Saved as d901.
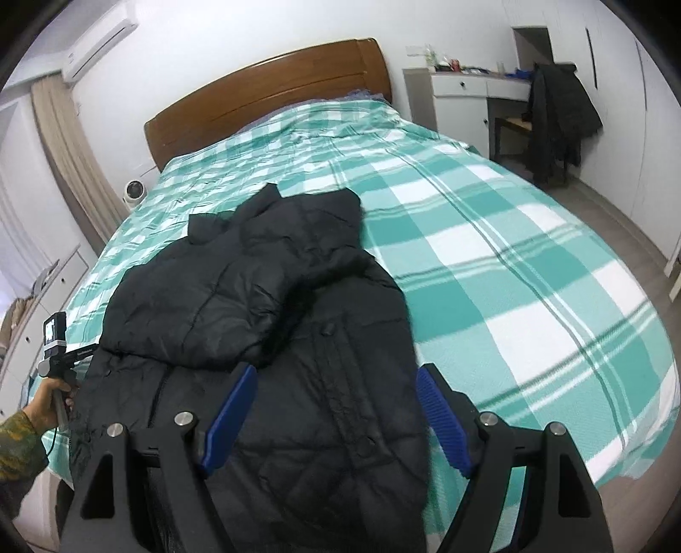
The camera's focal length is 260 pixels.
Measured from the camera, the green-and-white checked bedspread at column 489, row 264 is 0.287 metres away.
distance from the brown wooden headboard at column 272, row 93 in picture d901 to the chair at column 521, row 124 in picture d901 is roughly 1.728 metres
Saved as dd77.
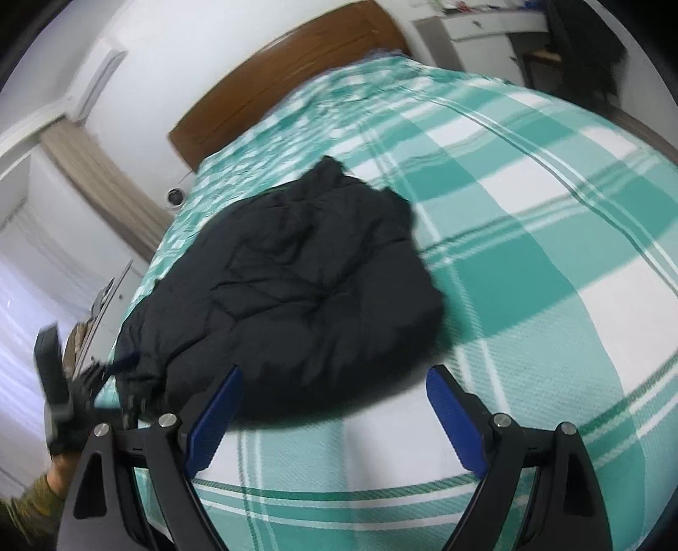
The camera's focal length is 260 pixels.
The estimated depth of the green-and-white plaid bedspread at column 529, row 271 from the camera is 0.146 metres.
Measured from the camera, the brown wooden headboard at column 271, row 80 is 1.236 metres away.
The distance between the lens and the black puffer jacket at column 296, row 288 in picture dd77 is 0.167 metres.
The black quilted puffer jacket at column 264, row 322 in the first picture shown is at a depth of 0.213 metres.
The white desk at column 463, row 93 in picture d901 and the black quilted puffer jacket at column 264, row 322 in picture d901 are 1.767 metres apart.
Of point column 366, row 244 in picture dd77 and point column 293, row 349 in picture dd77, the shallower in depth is point column 293, row 349 in picture dd77.
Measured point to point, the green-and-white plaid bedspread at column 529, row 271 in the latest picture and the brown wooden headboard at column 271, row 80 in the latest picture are 1.824 metres apart.
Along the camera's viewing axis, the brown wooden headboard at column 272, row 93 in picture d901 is 1.339 metres out.
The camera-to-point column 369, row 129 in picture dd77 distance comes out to 0.488 metres.
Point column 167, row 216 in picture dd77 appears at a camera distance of 2.099 metres.
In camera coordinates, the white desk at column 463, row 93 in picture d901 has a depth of 1.116 metres.
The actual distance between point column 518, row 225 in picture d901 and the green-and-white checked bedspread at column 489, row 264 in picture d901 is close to 0.110 metres.
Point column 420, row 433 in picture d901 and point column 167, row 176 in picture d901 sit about 1.772 metres from each other.
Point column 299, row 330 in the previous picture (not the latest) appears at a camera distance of 0.242 metres.
